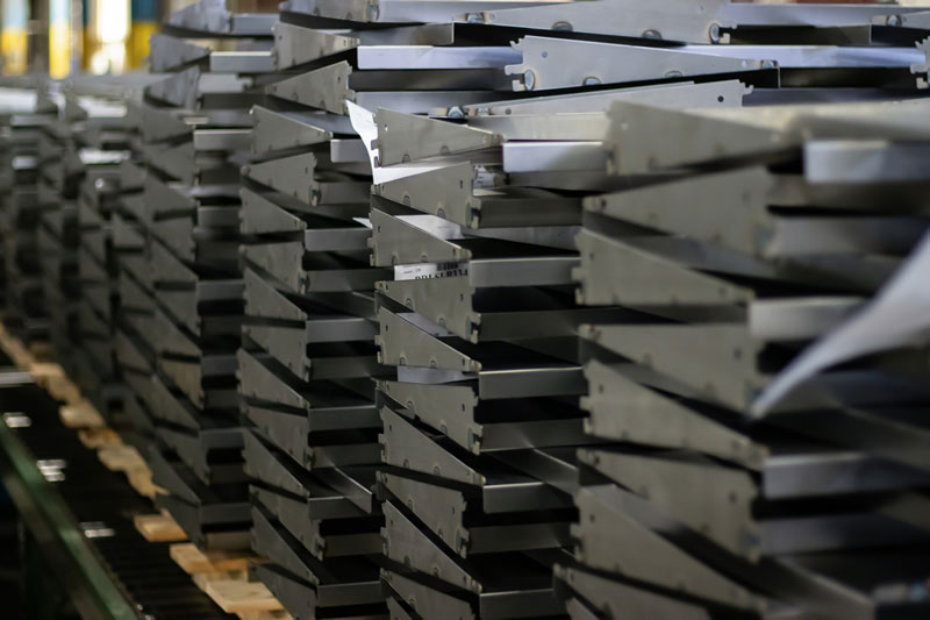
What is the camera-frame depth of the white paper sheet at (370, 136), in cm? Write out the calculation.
Opposite edges: (345, 100), (440, 168)
Real size parallel to the image plane: about 26.4 cm
Size in the image = sqrt((440 - 345)^2 + (168 - 100)^2) = 117 px
Focal length: about 1340 px
Distance from the camera = focal length * real size / size in the image = 1340 * 26.4 / 117 = 302.4 cm
